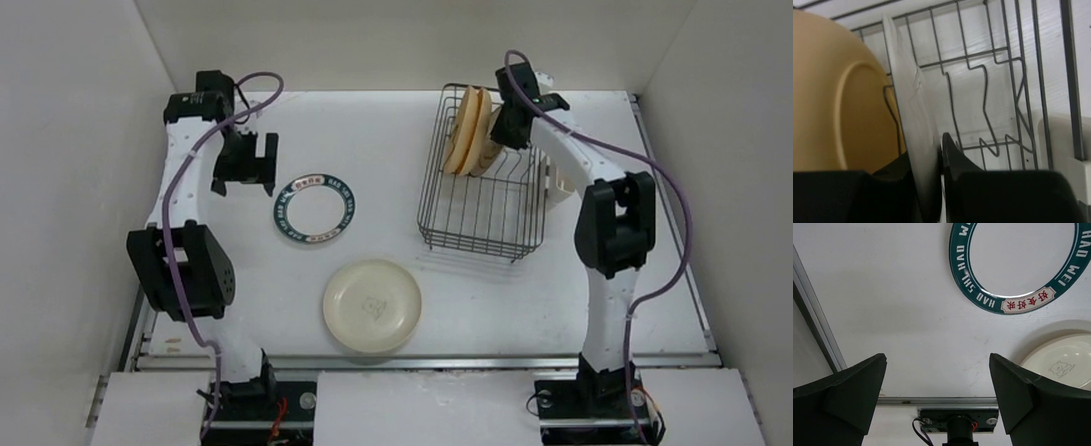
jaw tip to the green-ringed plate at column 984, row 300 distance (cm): 15.6
